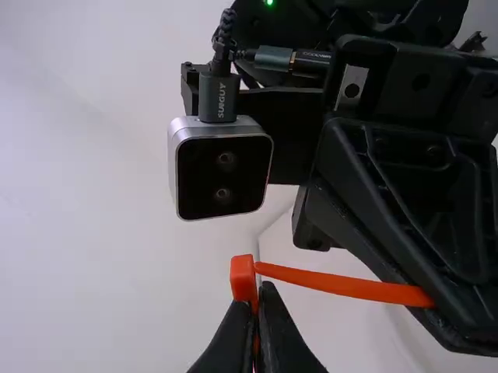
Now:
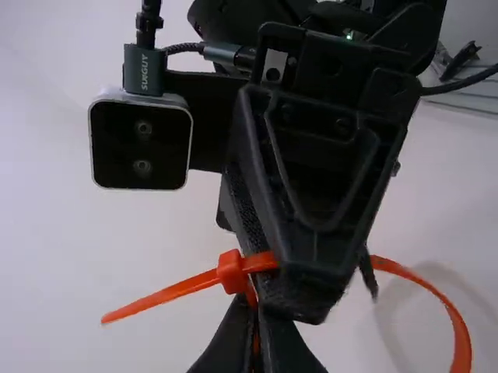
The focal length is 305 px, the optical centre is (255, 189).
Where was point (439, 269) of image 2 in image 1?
hidden
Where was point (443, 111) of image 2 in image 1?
hidden
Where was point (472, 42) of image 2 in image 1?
[478, 32]
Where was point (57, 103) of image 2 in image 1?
[65, 96]
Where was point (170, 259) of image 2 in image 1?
[180, 249]
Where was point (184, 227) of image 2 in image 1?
hidden
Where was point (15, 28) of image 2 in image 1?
[22, 21]
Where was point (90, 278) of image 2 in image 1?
[105, 266]
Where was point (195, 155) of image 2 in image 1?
moved
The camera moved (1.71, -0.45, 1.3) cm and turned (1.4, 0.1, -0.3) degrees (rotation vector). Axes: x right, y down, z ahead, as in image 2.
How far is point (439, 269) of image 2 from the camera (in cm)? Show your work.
In image 1: hidden, so can't triangulate
Estimated depth ~ 45.9 cm
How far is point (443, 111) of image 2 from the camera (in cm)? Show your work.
In image 1: hidden, so can't triangulate
Estimated depth ~ 73.1 cm
